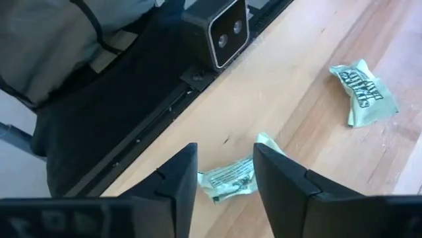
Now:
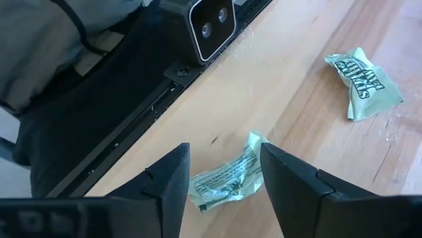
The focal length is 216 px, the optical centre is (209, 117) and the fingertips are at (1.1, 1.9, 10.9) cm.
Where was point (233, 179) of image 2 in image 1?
[243, 175]
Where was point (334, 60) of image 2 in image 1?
[338, 70]
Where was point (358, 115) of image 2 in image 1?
[357, 122]
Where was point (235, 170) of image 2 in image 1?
[245, 167]
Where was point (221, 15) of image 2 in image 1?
[236, 27]
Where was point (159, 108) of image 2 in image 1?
[176, 109]
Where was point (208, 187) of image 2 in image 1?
[221, 181]
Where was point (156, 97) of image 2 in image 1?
[174, 99]
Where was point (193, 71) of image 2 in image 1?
[208, 75]
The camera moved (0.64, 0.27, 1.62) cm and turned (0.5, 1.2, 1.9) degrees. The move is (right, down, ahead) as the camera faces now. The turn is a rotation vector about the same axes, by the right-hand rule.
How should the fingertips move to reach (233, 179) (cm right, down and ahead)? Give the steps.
Same point in image 1: (243, 175)
Lens distortion: small
Without the rotation = (243, 175) rotated by (-0.5, -1.2, -1.9) degrees = (240, 176)
Parallax in x = 240 - 233 = 7 px, too small to triangulate
Depth ≈ 11.8 cm
Right of the camera = (x - centre x) × depth / focal length = (233 - 209) × 11.8 / 216 = 1.3 cm
Down from the camera = (y - centre y) × depth / focal length = (179 - 117) × 11.8 / 216 = 3.4 cm
Offset = (right, down, depth) - fingertips = (1.3, 3.4, 11.8) - (1.1, 1.9, 10.9) = (0.2, 1.5, 0.9) cm
Between the fingers? maybe
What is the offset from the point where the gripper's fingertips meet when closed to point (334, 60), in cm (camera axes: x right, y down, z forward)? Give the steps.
Same point in image 1: (338, 70)
Lens distortion: small
Without the rotation = (338, 70) rotated by (-0.5, -1.2, -1.9) degrees = (330, 68)
Parallax in y = 68 - 60 = 8 px, too small to triangulate
Depth ≈ 15.0 cm
Right of the camera = (x - centre x) × depth / focal length = (334 - 209) × 15.0 / 216 = 8.7 cm
Down from the camera = (y - centre y) × depth / focal length = (60 - 117) × 15.0 / 216 = -4.0 cm
Offset = (right, down, depth) - fingertips = (8.7, -4.0, 15.0) - (1.1, 1.9, 10.9) = (7.6, -5.9, 4.1) cm
Between the fingers? no
